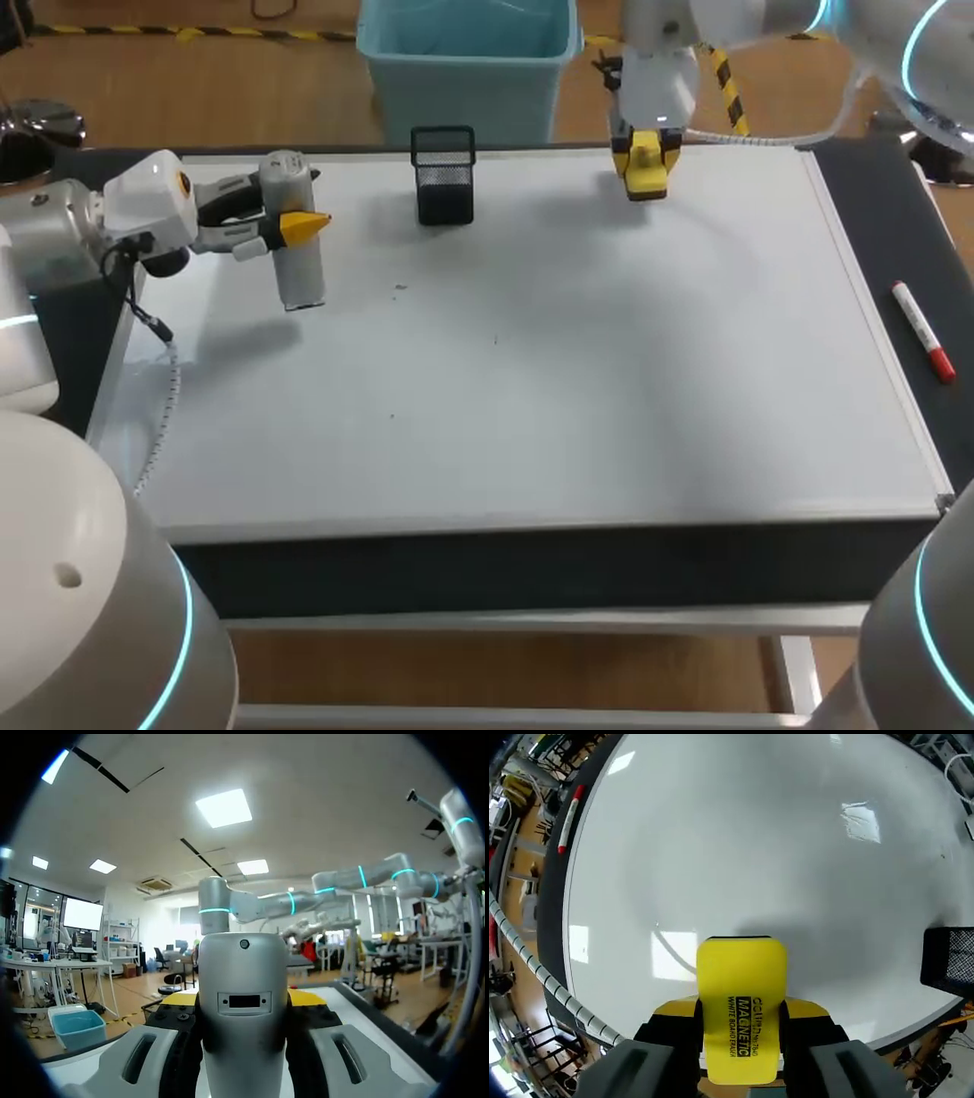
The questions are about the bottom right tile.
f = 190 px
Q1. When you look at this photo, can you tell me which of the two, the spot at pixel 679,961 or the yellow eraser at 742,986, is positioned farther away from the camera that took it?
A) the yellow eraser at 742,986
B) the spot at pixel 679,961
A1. B)

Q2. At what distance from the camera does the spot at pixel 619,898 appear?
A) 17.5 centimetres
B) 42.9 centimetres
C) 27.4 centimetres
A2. A)

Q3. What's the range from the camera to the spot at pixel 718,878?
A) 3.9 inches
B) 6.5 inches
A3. B)

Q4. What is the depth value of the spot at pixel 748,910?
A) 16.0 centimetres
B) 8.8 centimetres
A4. A)

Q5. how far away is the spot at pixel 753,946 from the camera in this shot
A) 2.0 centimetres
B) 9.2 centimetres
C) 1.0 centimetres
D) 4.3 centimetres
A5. B)

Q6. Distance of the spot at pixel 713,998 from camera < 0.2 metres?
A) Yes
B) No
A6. A)

